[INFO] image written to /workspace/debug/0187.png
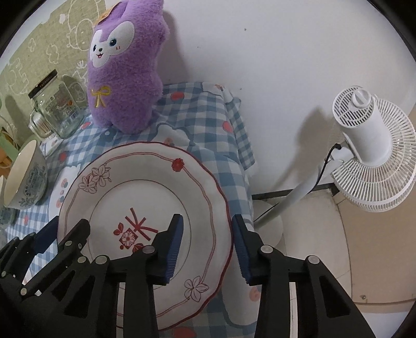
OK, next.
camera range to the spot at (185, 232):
0.136 m
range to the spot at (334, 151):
0.253 m
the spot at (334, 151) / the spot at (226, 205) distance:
0.293 m
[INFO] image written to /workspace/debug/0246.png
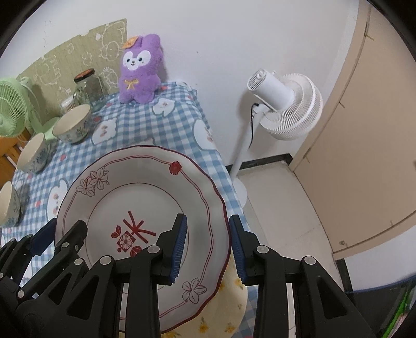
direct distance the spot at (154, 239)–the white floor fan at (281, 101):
0.553 m
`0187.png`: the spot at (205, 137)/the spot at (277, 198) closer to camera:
The spot at (205, 137)
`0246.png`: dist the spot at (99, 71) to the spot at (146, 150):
0.490 m
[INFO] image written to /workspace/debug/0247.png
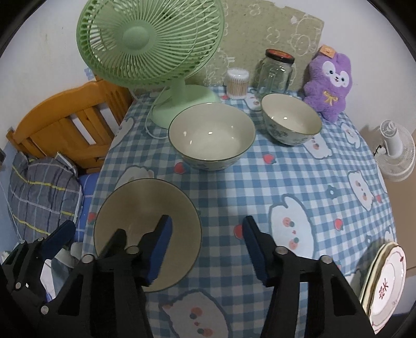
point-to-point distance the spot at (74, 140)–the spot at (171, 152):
0.585 m
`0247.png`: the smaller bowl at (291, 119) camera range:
0.286 m
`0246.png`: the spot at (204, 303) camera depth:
0.091 m
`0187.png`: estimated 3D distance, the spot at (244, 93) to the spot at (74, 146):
0.358 m
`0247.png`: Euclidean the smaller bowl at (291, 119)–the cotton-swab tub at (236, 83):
0.154 m
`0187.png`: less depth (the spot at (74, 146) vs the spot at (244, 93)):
The spot at (74, 146)
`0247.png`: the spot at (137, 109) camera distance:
0.371 m
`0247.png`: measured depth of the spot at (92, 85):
0.324 m
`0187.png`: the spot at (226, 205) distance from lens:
0.121 m
